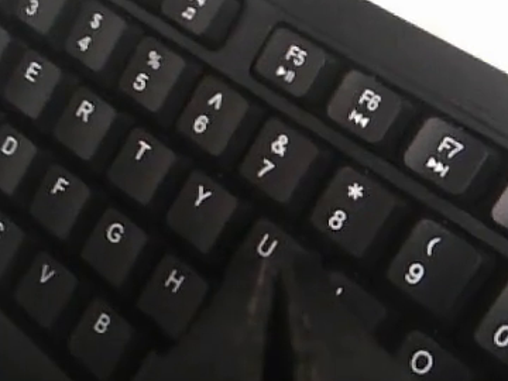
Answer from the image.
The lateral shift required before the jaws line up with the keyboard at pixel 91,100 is 4 centimeters to the left.
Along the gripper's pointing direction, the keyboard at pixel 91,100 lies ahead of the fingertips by 6 centimeters.
